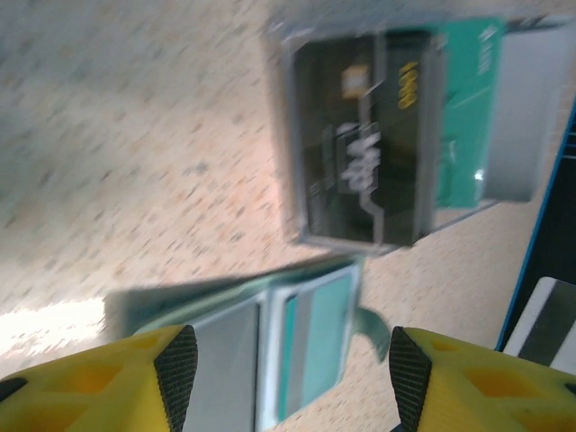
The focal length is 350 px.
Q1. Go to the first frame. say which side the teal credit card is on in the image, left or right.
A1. Right.

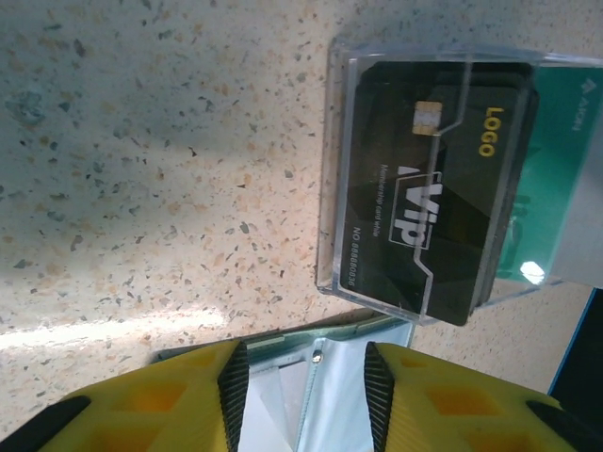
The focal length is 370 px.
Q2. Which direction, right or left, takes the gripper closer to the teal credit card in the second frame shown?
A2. Right.

